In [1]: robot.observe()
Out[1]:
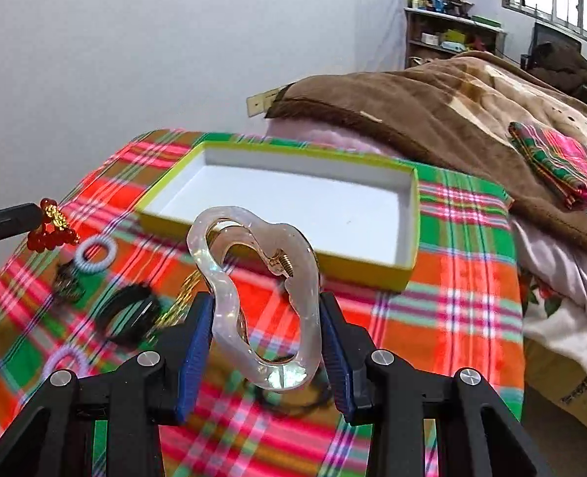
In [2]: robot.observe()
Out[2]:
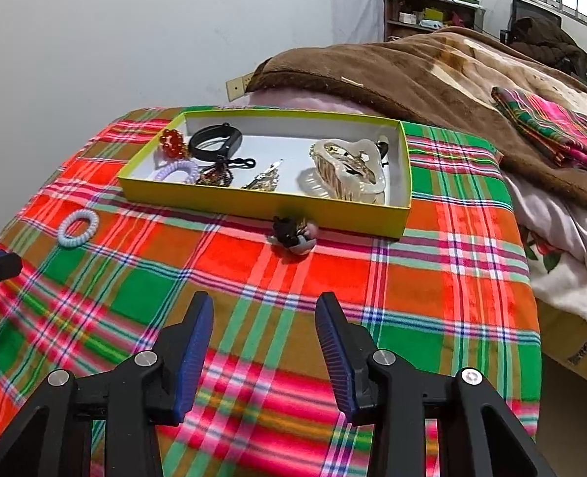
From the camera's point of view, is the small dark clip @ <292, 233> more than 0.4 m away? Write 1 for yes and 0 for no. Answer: 0
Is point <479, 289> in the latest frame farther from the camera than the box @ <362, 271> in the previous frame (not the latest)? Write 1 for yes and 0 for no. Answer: 0
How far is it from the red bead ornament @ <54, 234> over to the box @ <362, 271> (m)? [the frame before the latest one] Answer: roughly 0.240 m
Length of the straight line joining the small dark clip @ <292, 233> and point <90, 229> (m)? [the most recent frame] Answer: roughly 0.201 m
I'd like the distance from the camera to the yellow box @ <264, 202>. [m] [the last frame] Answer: roughly 0.236 m
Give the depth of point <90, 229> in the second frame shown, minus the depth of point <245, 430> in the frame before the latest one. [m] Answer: 0.082 m
